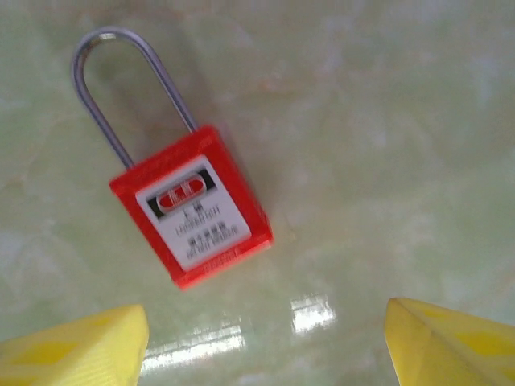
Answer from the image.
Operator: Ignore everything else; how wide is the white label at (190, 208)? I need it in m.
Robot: 0.027 m
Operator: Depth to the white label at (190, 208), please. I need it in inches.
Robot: 4.1 in
